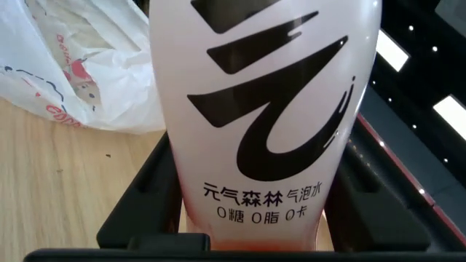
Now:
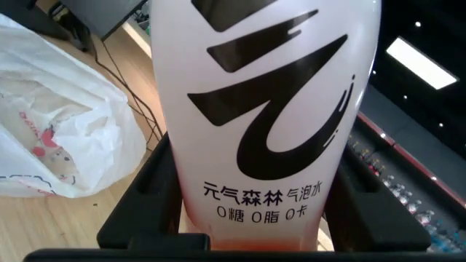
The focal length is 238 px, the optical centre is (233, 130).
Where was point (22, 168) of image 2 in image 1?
[37, 69]
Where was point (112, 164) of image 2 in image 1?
[142, 104]
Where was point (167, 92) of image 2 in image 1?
moved
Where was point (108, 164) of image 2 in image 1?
[138, 101]
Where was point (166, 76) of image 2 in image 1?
moved
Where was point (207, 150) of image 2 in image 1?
moved
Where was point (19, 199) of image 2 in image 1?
[22, 113]
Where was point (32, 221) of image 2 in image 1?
[28, 141]
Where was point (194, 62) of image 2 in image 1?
moved
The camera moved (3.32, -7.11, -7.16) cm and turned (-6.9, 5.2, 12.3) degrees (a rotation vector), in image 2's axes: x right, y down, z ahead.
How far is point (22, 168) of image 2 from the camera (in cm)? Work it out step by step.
Same point in image 1: (37, 69)
Lens distortion: small
Corrected for the turn = (37, 69) rotated by (6.9, -5.2, -12.3) degrees = (-22, 82)
Shift in y = 82 - 168 = -86 px
Pixels from centre = 82 - 130 = -48 px
Depth = (focal length · move down - pixels from centre · move ahead) / shift = (238 · (-7.11) - (-48) · (-7.16)) / (-86) = (-1692.18 - 343.68) / (-86) = -2035.86 / (-86) = 23.7 cm
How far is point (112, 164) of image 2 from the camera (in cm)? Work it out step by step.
Same point in image 1: (142, 104)
Lens distortion: small
Corrected for the turn = (142, 104) rotated by (6.9, -5.2, -12.3) degrees = (108, 97)
Shift in y = 97 - 164 = -67 px
Pixels from centre = 97 - 130 = -33 px
Depth = (focal length · move down - pixels from centre · move ahead) / shift = (238 · (-7.11) - (-33) · (-7.16)) / (-67) = (-1692.18 - 236.28) / (-67) = -1928.46 / (-67) = 28.8 cm
